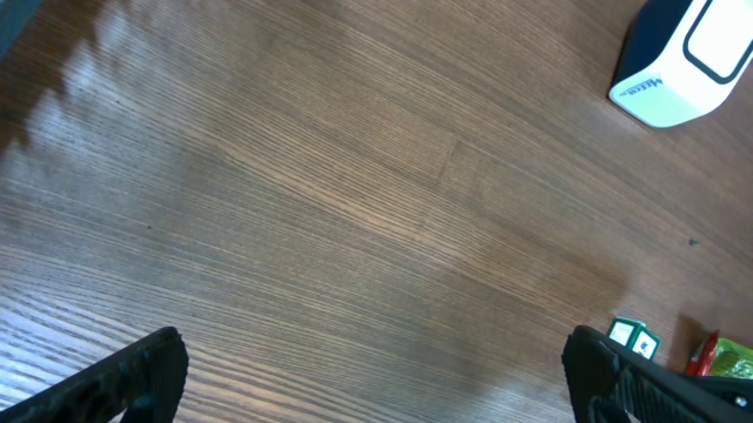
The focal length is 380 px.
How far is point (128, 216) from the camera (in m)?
0.242
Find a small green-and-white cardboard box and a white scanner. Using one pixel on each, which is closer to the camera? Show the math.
Small green-and-white cardboard box: pixel (631, 335), depth ≈ 36.8 cm
White scanner: pixel (688, 41), depth ≈ 32.6 cm
Comparison: 32.6 < 36.8
Closer to the camera: white scanner
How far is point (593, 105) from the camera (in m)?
0.378
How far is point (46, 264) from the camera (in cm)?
22.7
